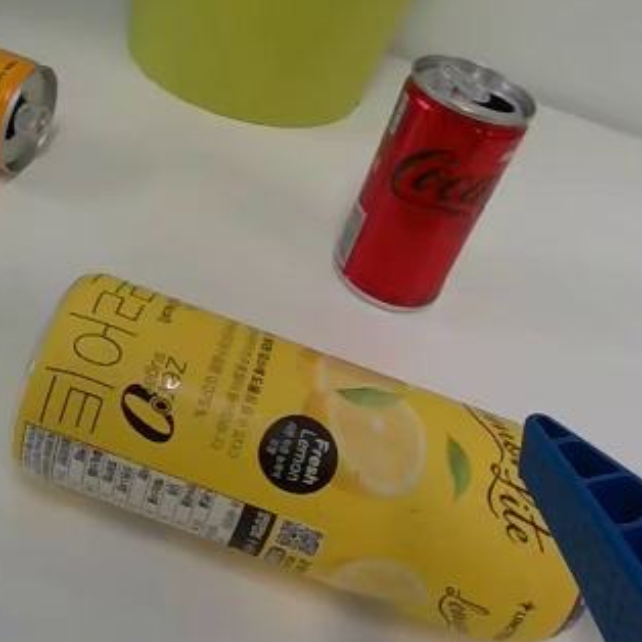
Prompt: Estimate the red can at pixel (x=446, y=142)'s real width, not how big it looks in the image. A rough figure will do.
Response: 5 cm.

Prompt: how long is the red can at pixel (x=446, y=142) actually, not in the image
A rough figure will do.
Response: 11 cm.

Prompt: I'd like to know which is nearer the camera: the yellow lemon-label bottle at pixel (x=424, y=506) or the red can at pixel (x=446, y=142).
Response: The yellow lemon-label bottle.

